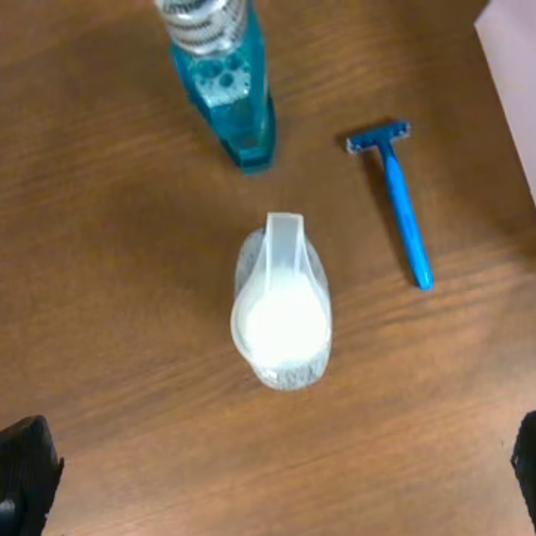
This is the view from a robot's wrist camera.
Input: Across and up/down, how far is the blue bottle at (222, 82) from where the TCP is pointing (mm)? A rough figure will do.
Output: left 28 mm, up 53 mm
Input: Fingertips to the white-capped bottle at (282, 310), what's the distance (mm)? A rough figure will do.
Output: 75 mm
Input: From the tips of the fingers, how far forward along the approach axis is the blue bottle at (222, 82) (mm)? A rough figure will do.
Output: 144 mm
